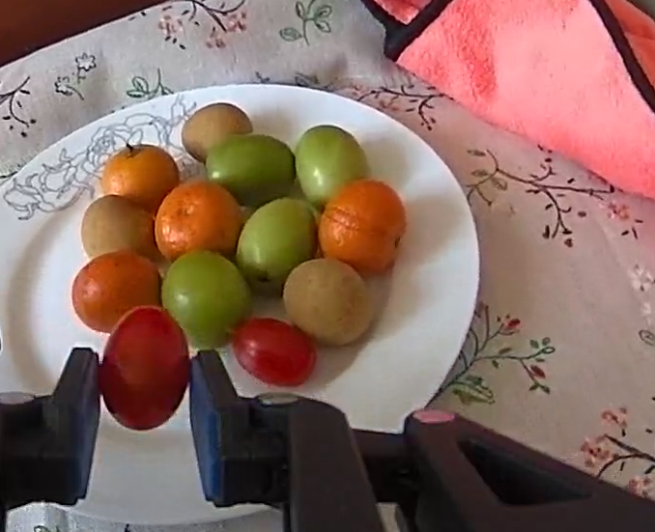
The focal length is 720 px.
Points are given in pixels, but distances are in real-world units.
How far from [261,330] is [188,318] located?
24 mm

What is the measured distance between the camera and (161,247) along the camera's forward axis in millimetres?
252

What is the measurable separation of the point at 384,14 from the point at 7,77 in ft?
0.597

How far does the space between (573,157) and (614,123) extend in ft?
0.095

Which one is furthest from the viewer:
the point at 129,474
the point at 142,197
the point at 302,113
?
the point at 302,113

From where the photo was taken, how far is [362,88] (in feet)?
1.086

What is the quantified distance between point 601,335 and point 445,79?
0.449 feet

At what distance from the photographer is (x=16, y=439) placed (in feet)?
0.298

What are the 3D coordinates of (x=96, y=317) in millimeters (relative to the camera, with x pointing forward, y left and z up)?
(235, 78, -18)

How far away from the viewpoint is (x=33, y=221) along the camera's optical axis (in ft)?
0.932

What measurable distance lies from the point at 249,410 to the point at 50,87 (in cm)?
25.5

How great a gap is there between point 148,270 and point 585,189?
17.2 cm

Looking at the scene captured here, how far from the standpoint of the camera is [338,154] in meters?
0.263

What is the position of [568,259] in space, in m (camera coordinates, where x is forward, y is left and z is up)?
(0.258, -0.090, 0.001)

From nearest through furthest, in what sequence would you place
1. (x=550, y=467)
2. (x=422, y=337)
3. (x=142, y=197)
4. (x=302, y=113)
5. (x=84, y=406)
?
(x=550, y=467)
(x=84, y=406)
(x=422, y=337)
(x=142, y=197)
(x=302, y=113)

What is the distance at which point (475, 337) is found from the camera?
24.2 centimetres

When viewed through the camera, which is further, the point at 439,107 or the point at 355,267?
the point at 439,107

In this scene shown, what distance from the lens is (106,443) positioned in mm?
218

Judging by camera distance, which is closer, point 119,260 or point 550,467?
point 550,467

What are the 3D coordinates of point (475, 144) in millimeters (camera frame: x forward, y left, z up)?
(302, -65, 50)

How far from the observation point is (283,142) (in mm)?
276

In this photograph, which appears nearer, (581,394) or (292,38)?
(581,394)

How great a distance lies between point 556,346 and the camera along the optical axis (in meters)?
0.236
